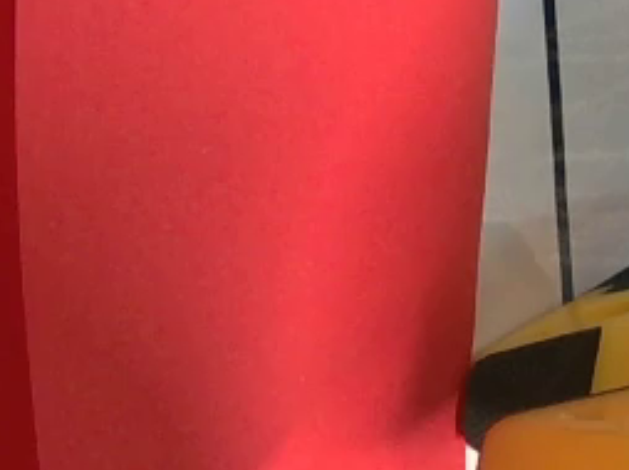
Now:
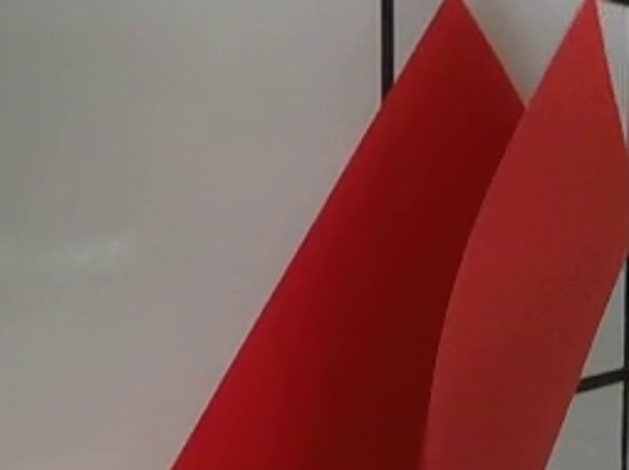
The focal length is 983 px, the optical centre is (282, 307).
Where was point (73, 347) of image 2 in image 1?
out of view
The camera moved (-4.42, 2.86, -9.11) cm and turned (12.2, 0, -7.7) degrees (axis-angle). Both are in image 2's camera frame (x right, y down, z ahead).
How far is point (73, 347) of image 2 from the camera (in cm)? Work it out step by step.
Match in image 1: out of view, so can't triangulate
Estimated depth ~ 14.9 cm
